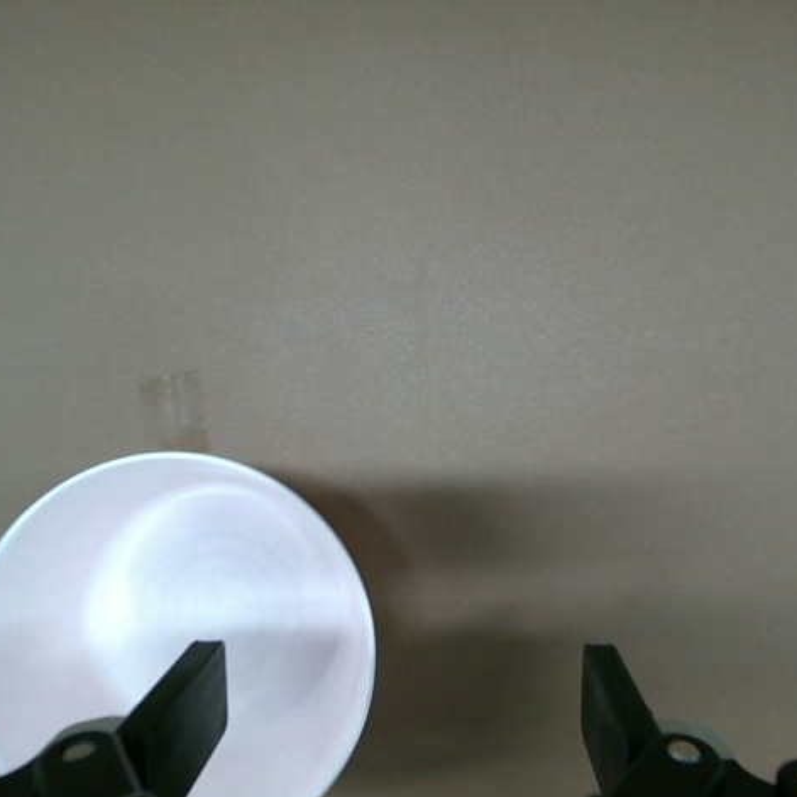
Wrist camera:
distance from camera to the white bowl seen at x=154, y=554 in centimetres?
About 23.1 cm.

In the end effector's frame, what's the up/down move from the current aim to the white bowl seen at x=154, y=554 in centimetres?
Moving 0.6 cm up aligns it.

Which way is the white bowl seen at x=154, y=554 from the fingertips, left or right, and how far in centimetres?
9.3 cm to the left, approximately.

